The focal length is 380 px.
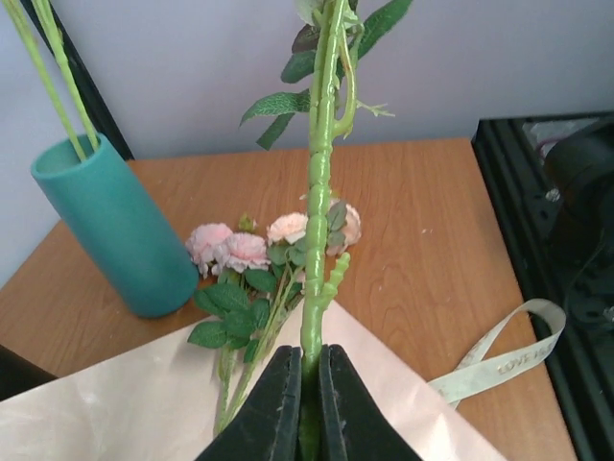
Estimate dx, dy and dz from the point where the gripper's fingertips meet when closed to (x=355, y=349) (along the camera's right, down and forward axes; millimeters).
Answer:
(52, 87, 295)

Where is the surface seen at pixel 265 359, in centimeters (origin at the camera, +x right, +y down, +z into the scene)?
(-4.0, 13.2, 38.6)

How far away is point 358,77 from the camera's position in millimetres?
635

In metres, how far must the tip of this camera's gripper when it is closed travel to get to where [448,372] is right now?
0.317

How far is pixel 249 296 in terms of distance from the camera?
455mm

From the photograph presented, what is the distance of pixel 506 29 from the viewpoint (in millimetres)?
555

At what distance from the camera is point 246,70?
2.148 feet

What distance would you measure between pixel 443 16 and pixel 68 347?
0.684 metres

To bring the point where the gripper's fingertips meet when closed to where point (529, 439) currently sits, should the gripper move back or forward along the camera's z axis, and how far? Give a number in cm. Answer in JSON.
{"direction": "forward", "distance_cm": 21.5}

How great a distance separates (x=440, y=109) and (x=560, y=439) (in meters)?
0.518

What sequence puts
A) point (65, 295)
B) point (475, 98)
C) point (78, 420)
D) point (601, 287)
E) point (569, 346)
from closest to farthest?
point (78, 420)
point (569, 346)
point (601, 287)
point (65, 295)
point (475, 98)

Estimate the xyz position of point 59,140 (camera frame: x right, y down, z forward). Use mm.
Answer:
(-439, -163, 665)

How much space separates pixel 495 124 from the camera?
0.643m

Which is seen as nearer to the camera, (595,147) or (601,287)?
(595,147)

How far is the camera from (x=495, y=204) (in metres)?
0.517

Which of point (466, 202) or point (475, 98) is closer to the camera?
point (466, 202)

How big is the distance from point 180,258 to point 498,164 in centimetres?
47.8

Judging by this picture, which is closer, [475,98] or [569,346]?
[569,346]

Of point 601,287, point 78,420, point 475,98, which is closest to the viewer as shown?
point 78,420

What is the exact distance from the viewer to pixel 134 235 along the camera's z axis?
1.256ft

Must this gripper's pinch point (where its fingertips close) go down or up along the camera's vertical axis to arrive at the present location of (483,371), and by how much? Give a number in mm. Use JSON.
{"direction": "down", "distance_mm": 96}

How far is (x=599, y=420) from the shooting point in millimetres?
311

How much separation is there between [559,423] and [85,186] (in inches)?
18.12

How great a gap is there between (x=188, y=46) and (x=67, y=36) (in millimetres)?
220

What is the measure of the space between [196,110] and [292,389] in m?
0.733

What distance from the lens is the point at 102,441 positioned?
13.13 inches

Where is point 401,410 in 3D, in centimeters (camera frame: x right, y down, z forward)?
(8.8, 16.1, 33.6)
